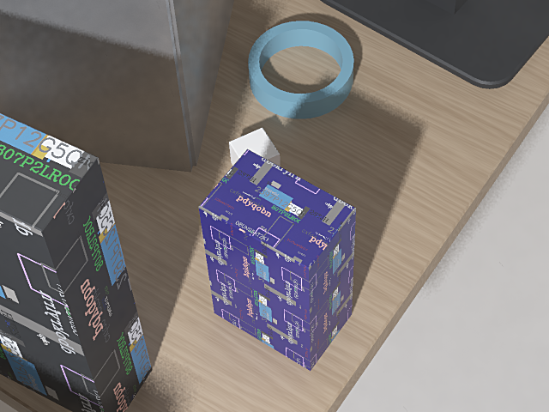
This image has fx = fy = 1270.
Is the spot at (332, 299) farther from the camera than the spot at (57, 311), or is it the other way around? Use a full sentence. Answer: Of the two, the spot at (332, 299) and the spot at (57, 311), the farther is the spot at (332, 299).
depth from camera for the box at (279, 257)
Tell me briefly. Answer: The scene depth at the box at (279, 257) is 888 mm.
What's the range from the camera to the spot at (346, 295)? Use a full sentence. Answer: The range from the camera to the spot at (346, 295) is 992 mm.
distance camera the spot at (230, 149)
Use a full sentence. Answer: Measured from the camera, the spot at (230, 149) is 1102 mm away.
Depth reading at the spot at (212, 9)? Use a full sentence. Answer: From the viewpoint of this photo, the spot at (212, 9) is 1111 mm away.
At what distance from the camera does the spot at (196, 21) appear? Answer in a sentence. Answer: The distance between the camera and the spot at (196, 21) comes out to 1045 mm.
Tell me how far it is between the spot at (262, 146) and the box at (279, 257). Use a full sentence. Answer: As the crow flies, the spot at (262, 146) to the box at (279, 257) is 221 mm.
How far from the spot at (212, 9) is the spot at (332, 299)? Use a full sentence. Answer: distance from the spot at (332, 299) to the spot at (212, 9) is roughly 302 mm
